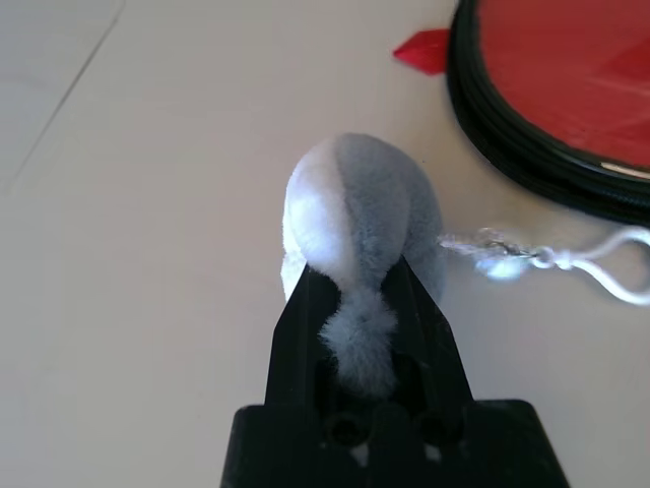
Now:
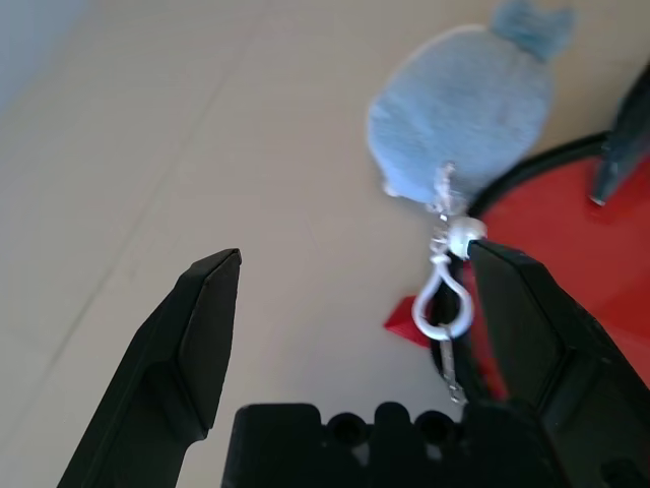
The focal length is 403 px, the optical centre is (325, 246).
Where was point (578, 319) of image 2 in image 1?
on the gripper
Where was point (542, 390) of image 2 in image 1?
on the gripper
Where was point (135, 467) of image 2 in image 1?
on the gripper
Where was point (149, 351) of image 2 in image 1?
on the gripper
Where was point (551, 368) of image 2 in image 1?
on the gripper
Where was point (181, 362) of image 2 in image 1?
on the gripper
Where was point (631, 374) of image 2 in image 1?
on the gripper
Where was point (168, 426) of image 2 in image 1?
on the gripper
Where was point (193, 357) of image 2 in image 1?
on the gripper
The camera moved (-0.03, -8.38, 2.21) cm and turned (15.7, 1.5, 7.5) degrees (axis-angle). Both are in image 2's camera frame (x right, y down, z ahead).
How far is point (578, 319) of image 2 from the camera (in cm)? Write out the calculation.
Same point in image 1: it moves with the camera, so can't triangulate
Estimated depth: about 7.8 cm
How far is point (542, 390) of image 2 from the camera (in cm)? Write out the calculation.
Same point in image 1: it moves with the camera, so can't triangulate
Estimated depth: about 7.8 cm
